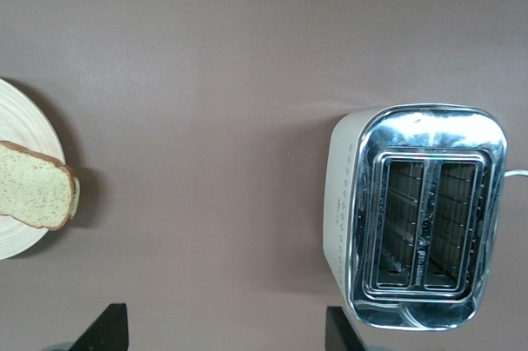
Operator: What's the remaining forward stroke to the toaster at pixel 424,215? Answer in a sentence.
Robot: Counting only the direction the gripper points, the toaster at pixel 424,215 is ahead of the jaw tips by 0.192 m.
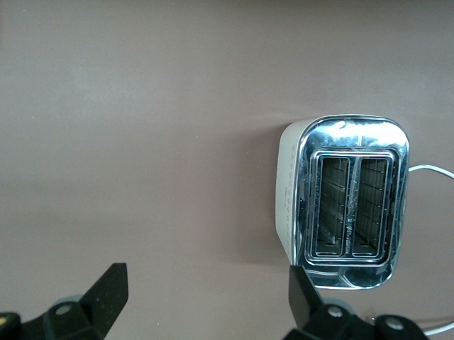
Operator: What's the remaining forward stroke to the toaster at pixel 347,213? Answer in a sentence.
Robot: Counting only the direction the gripper points, the toaster at pixel 347,213 is ahead of the jaw tips by 0.219 m.
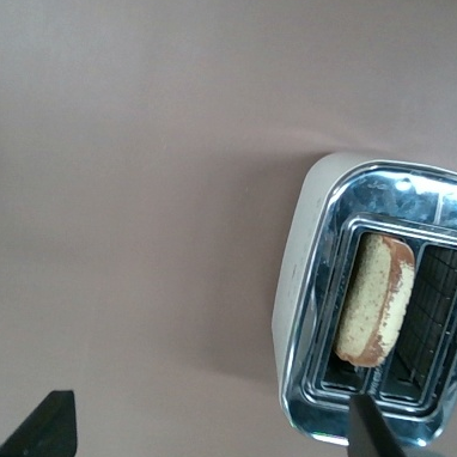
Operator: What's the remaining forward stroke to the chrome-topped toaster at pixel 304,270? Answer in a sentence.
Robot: Counting only the direction the gripper points, the chrome-topped toaster at pixel 304,270 is ahead of the jaw tips by 0.213 m.
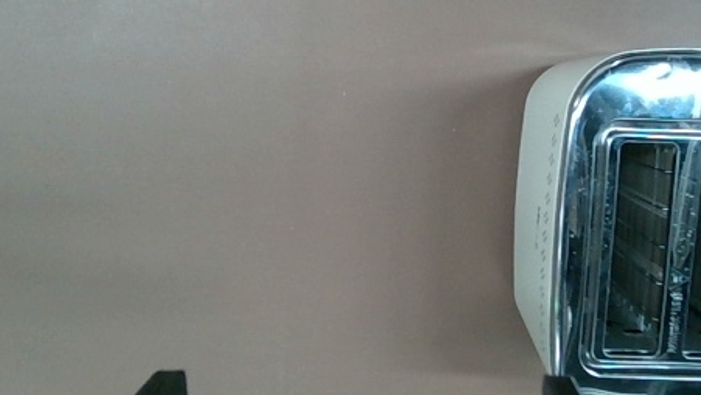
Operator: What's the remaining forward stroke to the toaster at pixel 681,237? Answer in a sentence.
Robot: Counting only the direction the gripper points, the toaster at pixel 681,237 is ahead of the jaw tips by 0.219 m.
